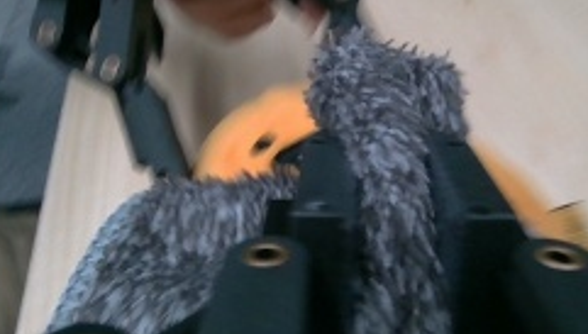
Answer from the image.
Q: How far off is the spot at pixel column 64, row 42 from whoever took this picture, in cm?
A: 16.0 cm
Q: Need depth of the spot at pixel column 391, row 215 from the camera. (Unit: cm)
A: 8.6 cm
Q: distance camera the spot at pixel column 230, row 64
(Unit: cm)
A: 31.2 cm
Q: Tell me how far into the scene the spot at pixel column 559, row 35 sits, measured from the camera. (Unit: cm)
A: 32.0 cm
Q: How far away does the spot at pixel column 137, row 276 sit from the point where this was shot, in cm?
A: 9.2 cm
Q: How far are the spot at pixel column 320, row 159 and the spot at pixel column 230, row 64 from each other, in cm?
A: 23.0 cm
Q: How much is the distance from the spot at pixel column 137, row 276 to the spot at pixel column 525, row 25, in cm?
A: 31.4 cm
